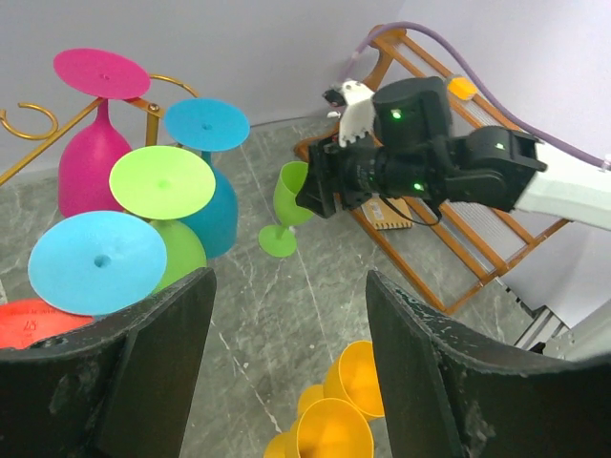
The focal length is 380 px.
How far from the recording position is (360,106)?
44.4 cm

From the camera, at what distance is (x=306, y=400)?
0.54 m

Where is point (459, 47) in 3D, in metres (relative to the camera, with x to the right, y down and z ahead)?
(0.332, -0.395, 0.793)

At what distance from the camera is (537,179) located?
1.139 ft

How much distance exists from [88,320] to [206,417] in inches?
13.79

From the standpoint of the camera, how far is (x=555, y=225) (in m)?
0.64

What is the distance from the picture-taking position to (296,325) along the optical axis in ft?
2.02

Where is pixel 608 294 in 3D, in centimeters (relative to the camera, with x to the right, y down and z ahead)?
(61.2, 12.6, 74.3)

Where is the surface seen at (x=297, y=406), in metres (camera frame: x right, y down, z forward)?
(-0.010, 0.254, 0.539)

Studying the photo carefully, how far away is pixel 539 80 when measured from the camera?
703mm

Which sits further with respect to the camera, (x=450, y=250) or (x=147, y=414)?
(x=450, y=250)

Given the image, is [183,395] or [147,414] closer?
[147,414]

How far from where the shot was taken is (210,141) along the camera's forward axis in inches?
12.65

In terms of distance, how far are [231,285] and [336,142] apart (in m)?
0.31

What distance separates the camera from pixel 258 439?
1.631 ft

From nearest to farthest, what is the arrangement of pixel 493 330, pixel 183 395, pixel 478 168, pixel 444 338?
pixel 444 338 → pixel 183 395 → pixel 478 168 → pixel 493 330

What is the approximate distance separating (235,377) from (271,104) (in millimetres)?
620

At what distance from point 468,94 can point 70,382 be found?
74.1cm

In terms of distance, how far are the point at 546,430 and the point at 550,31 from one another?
2.767 ft

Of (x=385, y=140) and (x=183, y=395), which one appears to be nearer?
(x=183, y=395)

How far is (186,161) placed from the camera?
0.30m

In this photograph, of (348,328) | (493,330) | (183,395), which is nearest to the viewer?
(183,395)

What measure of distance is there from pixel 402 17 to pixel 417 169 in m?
0.66
